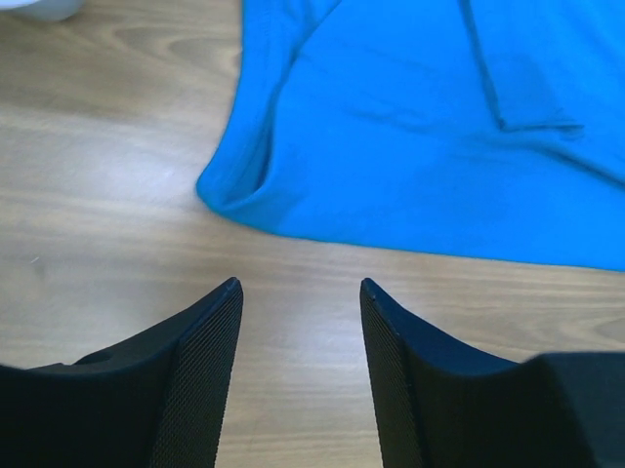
Estimate how far from the lens the surface at (567, 53) is. Answer in centimetres. Roughly is fine. Answer in JSON.
Answer: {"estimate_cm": 28}
Estimate how far from the lens the surface at (299, 217) is. Answer in centimetres. Roughly is fine. Answer in JSON.
Answer: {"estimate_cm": 23}
Estimate how far from the lens the surface at (146, 302) is. Answer in centimetres. Roughly is fine. Answer in JSON.
Answer: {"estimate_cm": 22}
Estimate how far from the lens the surface at (78, 305) is. Answer in centimetres. Roughly is fine. Answer in JSON.
Answer: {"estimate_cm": 21}
Estimate how far from the lens the surface at (272, 217) is. Answer in centimetres. Roughly is fine. Answer in JSON.
Answer: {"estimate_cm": 23}
Estimate how far from the lens the surface at (184, 260) is. Answer in centimetres. Roughly is fine. Answer in JSON.
Answer: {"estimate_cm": 22}
What distance is the surface at (43, 56) from the camera at? Answer in centimetres. Roughly is fine. Answer in JSON.
Answer: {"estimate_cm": 19}
Between the surface at (43, 56) and the surface at (184, 260), how far is it? Answer in centimetres. Roughly is fine. Answer in JSON.
Answer: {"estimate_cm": 13}
